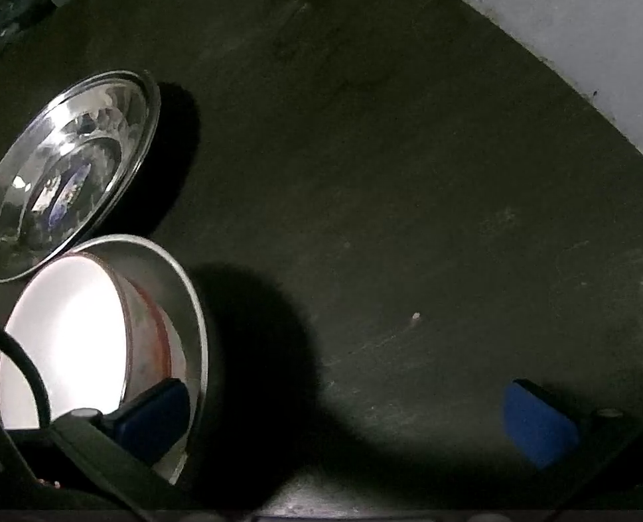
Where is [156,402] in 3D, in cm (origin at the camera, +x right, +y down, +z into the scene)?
(-4.2, 3.6, 11.6)

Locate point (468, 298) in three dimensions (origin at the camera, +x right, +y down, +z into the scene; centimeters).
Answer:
(5.8, 1.5, 19.0)

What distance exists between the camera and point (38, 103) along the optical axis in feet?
1.348

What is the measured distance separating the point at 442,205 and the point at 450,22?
0.442ft

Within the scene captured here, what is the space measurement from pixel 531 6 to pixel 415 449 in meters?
0.222

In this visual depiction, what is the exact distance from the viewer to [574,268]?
0.589 feet

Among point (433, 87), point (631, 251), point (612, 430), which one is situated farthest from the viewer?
point (433, 87)

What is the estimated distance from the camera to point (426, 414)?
17.5 centimetres

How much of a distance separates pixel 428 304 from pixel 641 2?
0.152 m

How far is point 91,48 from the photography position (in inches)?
16.58

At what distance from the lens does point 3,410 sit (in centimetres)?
16.4

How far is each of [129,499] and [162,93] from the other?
32.0 centimetres

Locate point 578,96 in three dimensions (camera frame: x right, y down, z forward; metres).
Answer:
(0.129, -0.084, 0.214)

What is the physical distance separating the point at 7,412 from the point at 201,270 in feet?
0.387

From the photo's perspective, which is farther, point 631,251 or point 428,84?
point 428,84

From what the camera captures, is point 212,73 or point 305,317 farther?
point 212,73

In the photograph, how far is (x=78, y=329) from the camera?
0.504 feet

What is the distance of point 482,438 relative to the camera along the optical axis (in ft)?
0.537

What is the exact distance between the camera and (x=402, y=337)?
0.630 ft

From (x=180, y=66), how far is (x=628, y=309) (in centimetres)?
32.8

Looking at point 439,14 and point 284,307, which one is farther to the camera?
point 439,14

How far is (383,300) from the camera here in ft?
0.663

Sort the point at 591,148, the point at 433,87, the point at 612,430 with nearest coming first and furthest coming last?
the point at 612,430
the point at 591,148
the point at 433,87
